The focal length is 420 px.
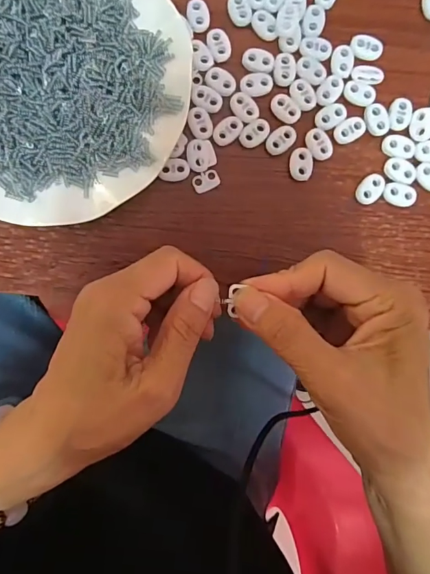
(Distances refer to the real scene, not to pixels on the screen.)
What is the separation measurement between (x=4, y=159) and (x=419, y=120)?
0.28 meters

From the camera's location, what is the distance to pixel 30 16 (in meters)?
0.26

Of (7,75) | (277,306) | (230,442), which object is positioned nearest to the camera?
(277,306)

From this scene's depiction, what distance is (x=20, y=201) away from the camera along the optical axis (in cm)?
26.3

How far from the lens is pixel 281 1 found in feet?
0.93

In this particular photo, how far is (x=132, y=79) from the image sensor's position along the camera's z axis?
10.44 inches

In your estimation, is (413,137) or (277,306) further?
(413,137)

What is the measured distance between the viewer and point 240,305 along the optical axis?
0.715ft

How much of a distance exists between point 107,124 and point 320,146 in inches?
5.80

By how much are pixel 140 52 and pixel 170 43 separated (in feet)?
0.07

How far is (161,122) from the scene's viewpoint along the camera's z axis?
0.27m

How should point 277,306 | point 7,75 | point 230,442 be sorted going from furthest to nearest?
point 230,442 > point 7,75 > point 277,306

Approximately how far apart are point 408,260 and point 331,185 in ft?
0.25

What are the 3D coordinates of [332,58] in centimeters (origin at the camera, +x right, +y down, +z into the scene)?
(8.2, -16.2, 29.3)

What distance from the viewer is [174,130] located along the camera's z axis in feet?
0.88

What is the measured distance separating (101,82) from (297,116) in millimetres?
137

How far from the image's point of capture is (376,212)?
0.31m

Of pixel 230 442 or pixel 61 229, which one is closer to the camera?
pixel 61 229

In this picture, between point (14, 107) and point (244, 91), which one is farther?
point (244, 91)

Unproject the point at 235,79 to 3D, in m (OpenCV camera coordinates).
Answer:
(0.014, -0.146, 0.286)

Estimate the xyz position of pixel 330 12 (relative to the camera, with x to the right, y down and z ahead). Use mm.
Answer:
(82, -196, 294)

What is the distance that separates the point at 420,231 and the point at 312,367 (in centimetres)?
17.3

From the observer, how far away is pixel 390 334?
0.20 metres
